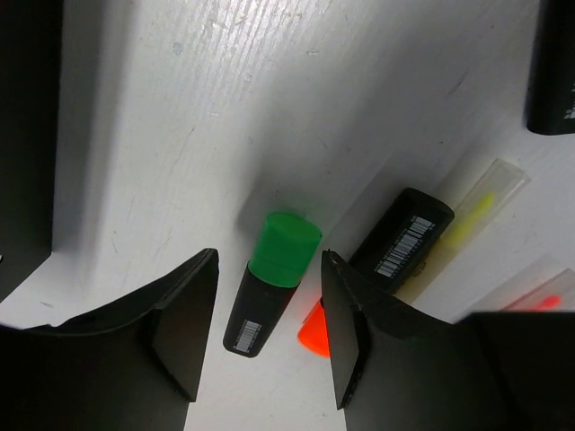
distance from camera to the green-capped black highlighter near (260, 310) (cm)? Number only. 18.2
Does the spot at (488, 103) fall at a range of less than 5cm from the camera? no
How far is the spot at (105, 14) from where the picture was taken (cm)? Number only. 12.7
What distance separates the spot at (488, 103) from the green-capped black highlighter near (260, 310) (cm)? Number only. 13.5
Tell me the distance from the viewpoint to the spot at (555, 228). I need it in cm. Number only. 14.7
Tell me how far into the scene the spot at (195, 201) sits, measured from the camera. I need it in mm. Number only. 168
